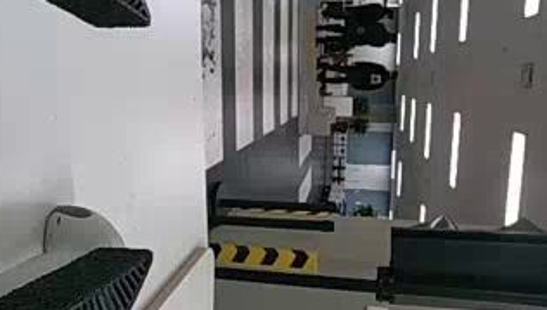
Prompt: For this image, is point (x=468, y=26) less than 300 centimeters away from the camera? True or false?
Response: False

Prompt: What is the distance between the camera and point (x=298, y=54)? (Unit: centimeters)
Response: 628.1 centimeters

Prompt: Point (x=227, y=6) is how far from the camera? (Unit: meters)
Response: 2.865 meters

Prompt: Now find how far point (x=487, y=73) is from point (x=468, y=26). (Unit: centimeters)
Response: 132.4 centimeters

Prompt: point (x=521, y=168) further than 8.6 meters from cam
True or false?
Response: False

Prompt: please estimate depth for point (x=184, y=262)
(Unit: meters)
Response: 0.591 meters

